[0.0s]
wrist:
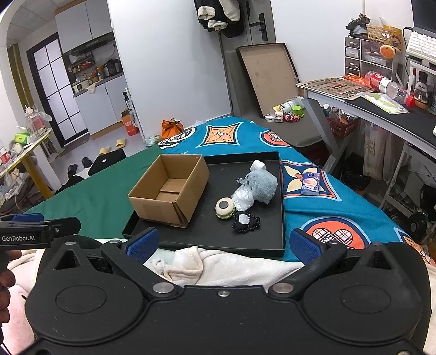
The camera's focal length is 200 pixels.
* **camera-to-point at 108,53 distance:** 233 cm
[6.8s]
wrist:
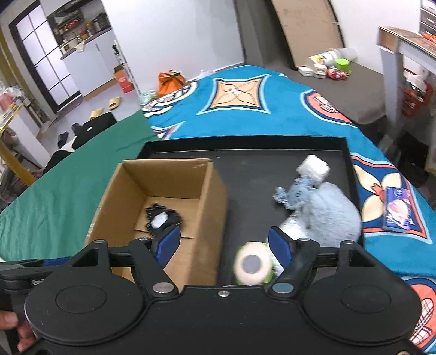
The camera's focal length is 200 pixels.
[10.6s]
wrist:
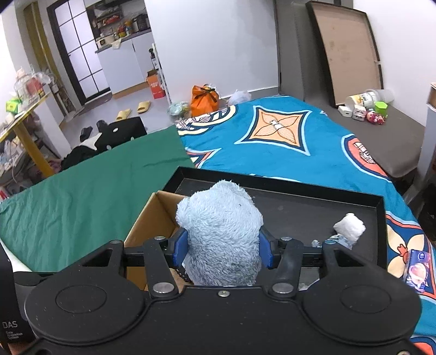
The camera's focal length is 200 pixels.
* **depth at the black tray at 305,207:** 33 cm
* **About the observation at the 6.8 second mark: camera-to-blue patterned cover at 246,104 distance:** 49 cm
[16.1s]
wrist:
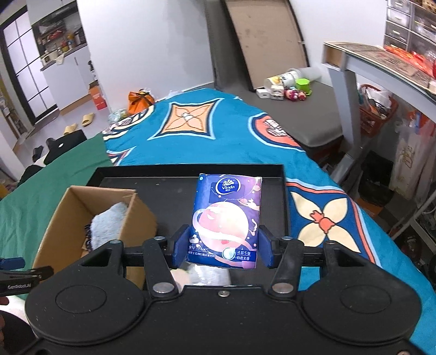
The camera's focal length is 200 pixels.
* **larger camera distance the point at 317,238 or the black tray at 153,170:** the black tray at 153,170
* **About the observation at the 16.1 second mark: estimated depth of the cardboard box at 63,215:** 26 cm
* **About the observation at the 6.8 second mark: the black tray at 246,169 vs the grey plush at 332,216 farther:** the black tray
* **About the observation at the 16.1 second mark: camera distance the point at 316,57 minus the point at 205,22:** -55 cm
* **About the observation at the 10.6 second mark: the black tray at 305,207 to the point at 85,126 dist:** 256 cm
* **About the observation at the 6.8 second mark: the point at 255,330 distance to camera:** 4 cm
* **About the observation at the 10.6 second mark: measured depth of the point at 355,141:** 43 cm
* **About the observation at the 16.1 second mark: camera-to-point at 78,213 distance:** 29 cm
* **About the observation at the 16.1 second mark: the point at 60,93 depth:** 180 cm
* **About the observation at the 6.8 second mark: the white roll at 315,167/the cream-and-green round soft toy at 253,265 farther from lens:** the white roll
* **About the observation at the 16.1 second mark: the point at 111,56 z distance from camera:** 113 cm
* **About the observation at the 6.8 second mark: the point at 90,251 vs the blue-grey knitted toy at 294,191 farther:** the blue-grey knitted toy at 294,191
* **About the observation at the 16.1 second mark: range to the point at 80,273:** 5 cm
